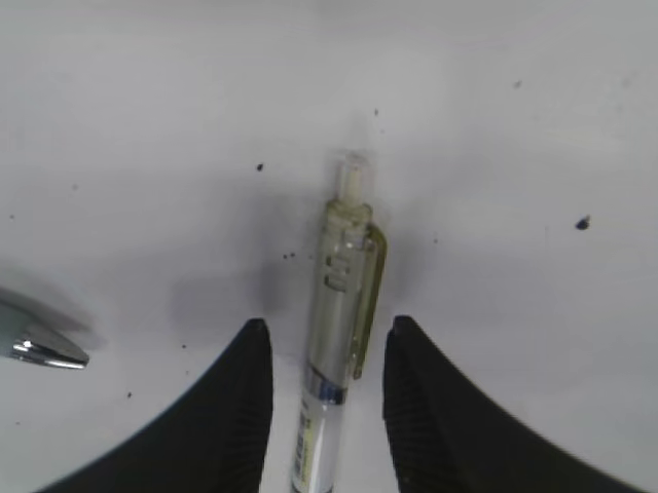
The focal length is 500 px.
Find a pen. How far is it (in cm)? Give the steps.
Pixel: (341, 278)
Edge pixels: (309, 320), (370, 328)
Span in pixels = sqrt((370 - 309)^2 + (328 - 320)^2) = 62 px
True span: about 1.6 cm
Depth = focal length * true span / span in pixels = 500 * 1.6 / 62 = 12.9 cm
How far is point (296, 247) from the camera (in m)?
0.123
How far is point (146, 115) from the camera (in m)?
0.110
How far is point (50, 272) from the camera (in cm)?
12.3
